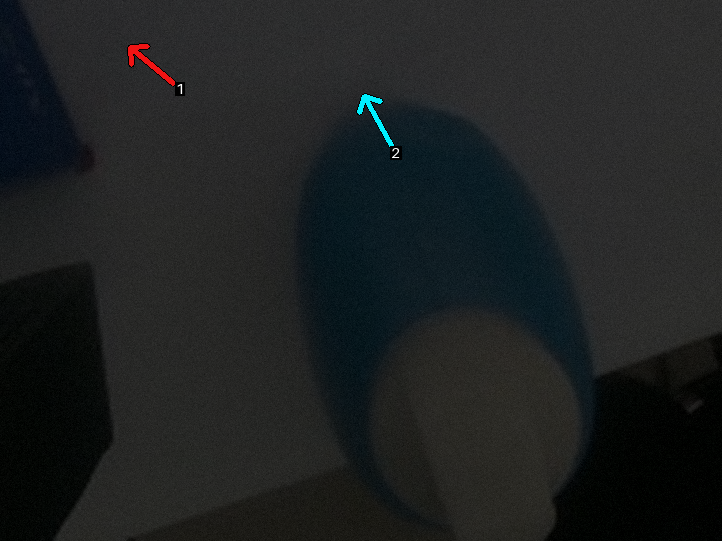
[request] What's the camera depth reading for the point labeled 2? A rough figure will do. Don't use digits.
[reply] thirty-one centimetres
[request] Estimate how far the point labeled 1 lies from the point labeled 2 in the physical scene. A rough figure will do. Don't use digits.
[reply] nine centimetres
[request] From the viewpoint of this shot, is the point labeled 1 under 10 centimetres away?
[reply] nope
